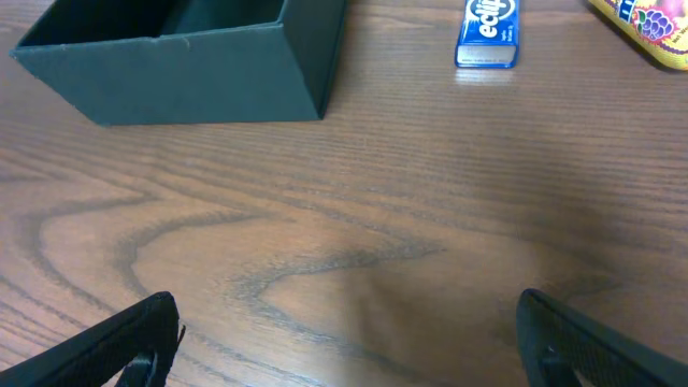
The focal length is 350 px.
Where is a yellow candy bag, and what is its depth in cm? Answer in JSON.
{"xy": [650, 19], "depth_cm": 20.1}
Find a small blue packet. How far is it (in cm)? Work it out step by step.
Location: (488, 37)
Edge pixels: (461, 33), (519, 34)
Apparent size = sqrt((519 - 461)^2 + (34 - 33)^2) = 58 px
Physical size ≈ 3.6 cm
Depth = focal length * physical size / apparent size = 350 * 3.6 / 58 = 21.7 cm
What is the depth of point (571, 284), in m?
0.164
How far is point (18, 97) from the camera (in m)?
0.346
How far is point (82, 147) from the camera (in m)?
0.288
